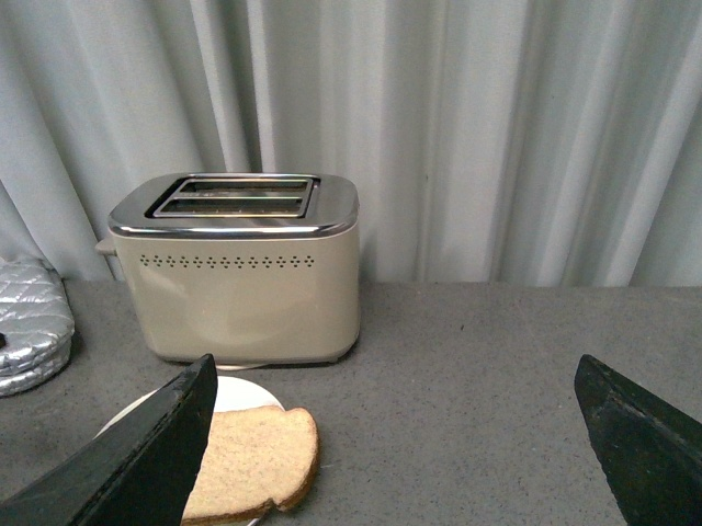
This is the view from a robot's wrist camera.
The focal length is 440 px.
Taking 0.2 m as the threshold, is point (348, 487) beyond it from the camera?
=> yes
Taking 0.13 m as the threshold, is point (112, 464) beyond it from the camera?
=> no
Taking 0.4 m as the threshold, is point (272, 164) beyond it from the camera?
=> yes
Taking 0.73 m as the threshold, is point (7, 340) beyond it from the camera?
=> no
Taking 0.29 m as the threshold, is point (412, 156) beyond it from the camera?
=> yes
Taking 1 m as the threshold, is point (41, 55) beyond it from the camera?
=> no
